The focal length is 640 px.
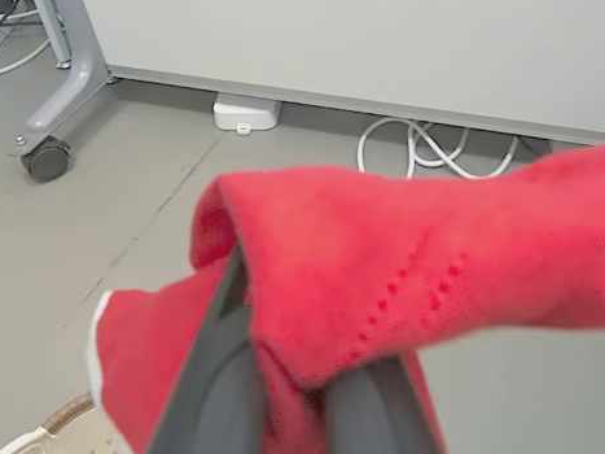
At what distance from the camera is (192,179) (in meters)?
0.844

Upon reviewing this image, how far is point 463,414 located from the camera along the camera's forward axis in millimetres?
583

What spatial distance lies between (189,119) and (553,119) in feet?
1.677

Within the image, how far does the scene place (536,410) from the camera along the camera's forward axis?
1.895ft

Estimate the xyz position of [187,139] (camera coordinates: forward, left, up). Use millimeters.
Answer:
(910, 170, 126)

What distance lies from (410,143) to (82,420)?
0.548 m

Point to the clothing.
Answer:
(460, 258)

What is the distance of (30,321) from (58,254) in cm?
9.8

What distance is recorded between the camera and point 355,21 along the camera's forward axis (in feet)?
2.377

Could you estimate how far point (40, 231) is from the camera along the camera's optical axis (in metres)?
0.811

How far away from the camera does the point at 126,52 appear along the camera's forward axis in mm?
905

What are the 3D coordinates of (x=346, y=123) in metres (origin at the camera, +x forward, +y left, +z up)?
(0.897, -0.061, 0.147)

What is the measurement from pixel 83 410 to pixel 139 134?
21.81 inches

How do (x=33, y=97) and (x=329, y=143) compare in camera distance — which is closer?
(x=329, y=143)

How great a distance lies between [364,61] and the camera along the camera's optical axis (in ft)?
2.494

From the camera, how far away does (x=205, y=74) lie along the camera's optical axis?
0.874 meters

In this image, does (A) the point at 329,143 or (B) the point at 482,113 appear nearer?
(B) the point at 482,113
